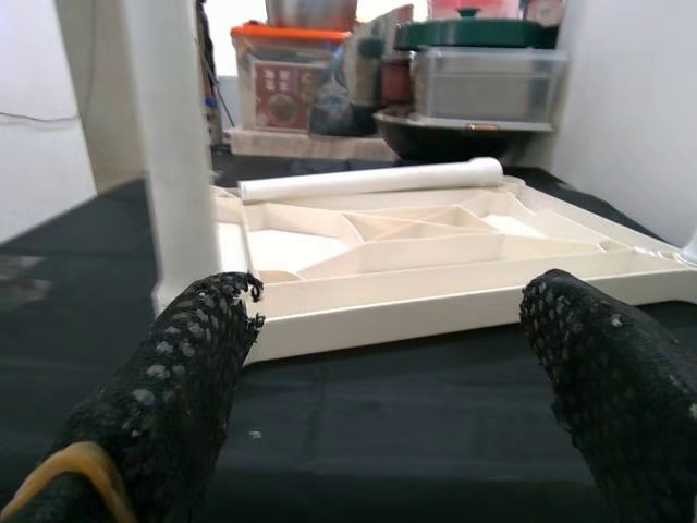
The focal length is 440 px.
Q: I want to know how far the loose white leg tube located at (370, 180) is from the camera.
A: 0.608 m
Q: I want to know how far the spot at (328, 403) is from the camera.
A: 0.290 m
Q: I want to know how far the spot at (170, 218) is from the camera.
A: 0.263 m
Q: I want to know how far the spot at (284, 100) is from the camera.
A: 1.298 m
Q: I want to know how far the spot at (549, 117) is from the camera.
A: 0.906 m
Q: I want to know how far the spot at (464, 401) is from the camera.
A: 0.297 m
